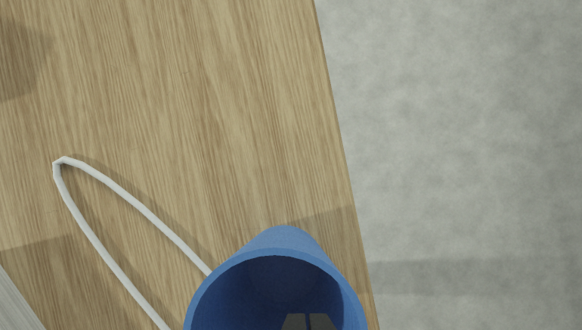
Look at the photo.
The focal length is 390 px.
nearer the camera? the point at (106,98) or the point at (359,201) point at (106,98)
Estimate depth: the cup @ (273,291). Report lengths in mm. 248
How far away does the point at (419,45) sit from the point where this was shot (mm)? 1151
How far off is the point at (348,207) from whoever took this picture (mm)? 249
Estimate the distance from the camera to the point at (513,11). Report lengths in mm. 1141
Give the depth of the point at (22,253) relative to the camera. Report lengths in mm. 254
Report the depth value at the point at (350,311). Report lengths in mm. 168
